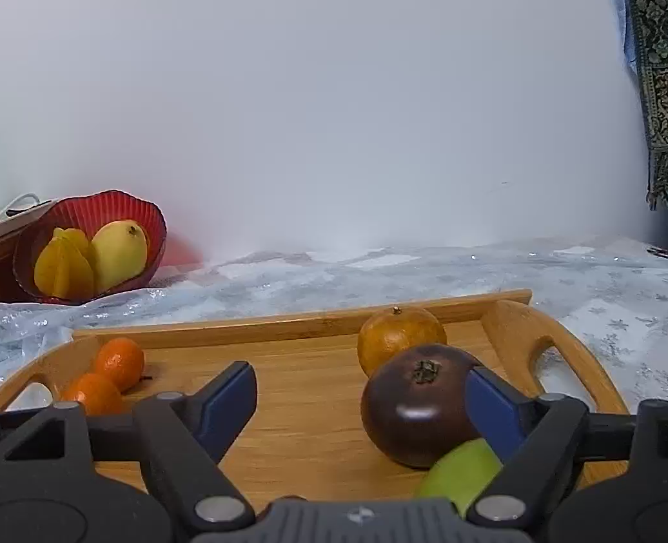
In the comparison between point (x=133, y=53) and point (x=367, y=283), the closer to the camera is point (x=367, y=283).
From the viewpoint of this photo, point (x=2, y=59) is 0.639 m away.
From the viewpoint of this photo, point (x=452, y=8) is 0.572 m away.
The scene depth at point (x=396, y=437) is 0.211 m.
